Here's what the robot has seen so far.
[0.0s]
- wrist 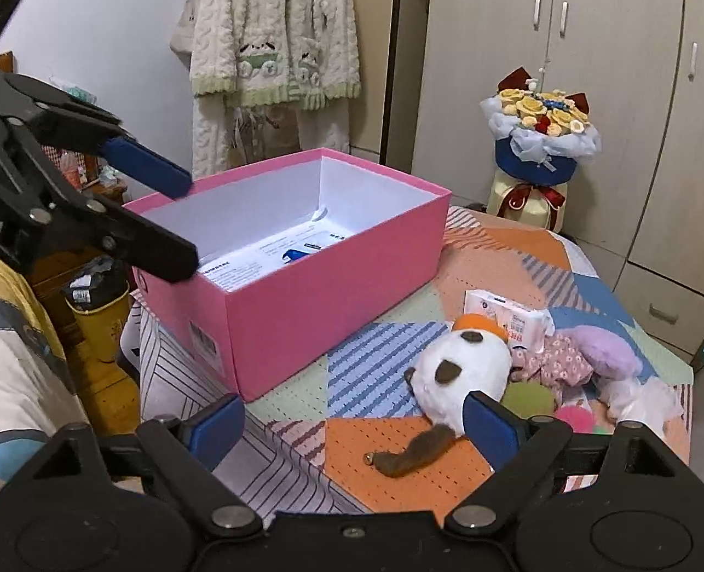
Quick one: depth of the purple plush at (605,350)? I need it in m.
0.296 m.
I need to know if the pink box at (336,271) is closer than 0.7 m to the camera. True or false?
True.
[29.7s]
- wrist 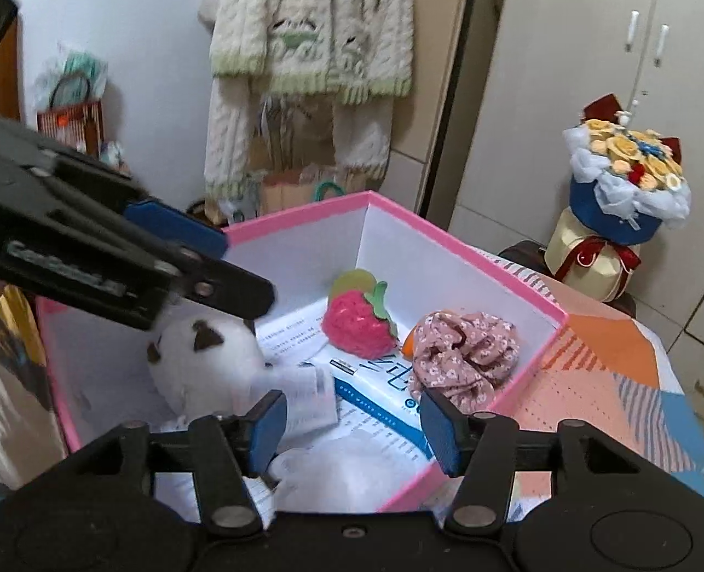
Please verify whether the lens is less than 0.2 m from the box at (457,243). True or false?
False.
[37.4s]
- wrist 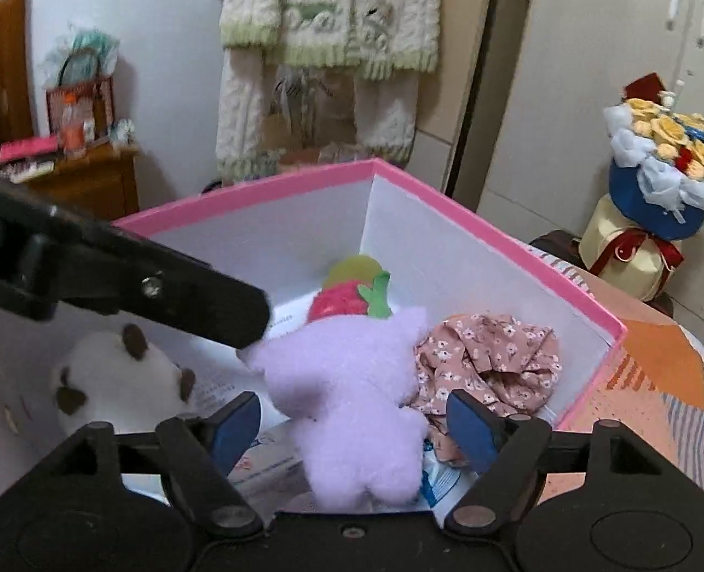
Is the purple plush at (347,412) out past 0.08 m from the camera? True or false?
True.
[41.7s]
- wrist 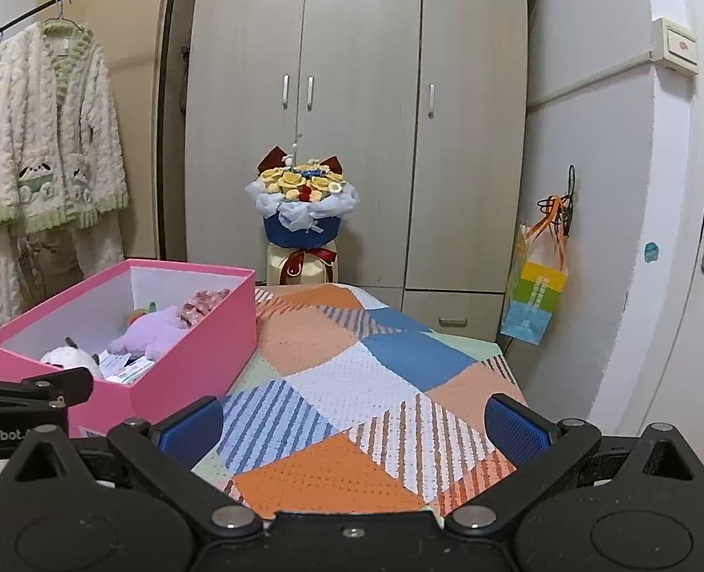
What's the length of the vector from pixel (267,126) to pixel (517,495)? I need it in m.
1.229 m.
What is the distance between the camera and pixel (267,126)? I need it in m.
1.140 m.
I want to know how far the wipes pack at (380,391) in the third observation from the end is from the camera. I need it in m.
0.291 m.
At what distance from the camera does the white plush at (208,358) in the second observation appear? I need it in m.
0.233 m.
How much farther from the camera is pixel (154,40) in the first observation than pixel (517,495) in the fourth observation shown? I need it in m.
1.230 m.
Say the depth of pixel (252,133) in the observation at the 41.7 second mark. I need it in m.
1.144 m.
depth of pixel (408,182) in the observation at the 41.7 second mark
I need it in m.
1.200 m.
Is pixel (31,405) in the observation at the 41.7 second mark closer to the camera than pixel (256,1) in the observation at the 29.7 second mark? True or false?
True.
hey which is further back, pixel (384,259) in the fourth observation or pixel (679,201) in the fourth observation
Pixel (384,259) in the fourth observation.
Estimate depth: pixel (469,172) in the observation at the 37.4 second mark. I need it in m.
1.091 m.
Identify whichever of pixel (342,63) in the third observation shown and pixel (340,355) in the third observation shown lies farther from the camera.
Pixel (342,63) in the third observation shown.
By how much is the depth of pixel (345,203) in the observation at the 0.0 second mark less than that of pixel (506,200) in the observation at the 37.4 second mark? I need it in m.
0.408 m.
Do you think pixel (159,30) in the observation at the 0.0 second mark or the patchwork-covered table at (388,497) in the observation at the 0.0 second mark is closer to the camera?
The patchwork-covered table at (388,497) in the observation at the 0.0 second mark.
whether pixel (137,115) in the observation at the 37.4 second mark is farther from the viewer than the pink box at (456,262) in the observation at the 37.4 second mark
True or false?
True.
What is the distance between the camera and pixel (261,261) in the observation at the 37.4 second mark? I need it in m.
0.274 m.
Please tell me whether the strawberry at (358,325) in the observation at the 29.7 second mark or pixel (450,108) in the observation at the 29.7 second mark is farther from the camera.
Pixel (450,108) in the observation at the 29.7 second mark.
